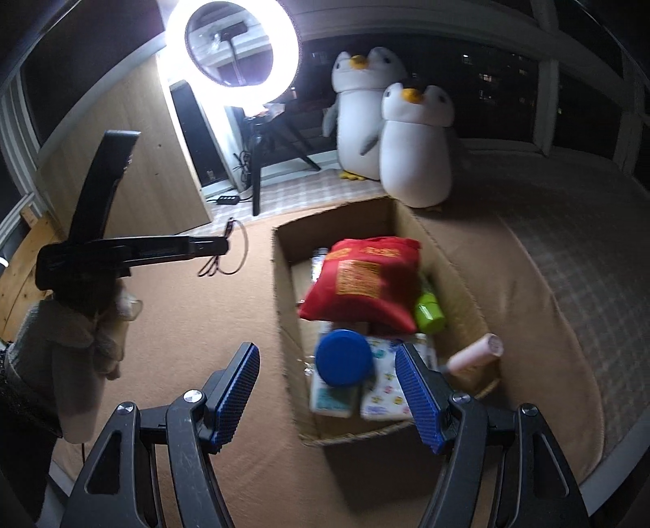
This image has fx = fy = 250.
If arms enter from the left and right edges of the photo and the nearer arm always does the grasp, should the left arm take the pink tube?
no
If the image were rotated 90 degrees counterclockwise, would the blue lid be above or below the pink tube?
below
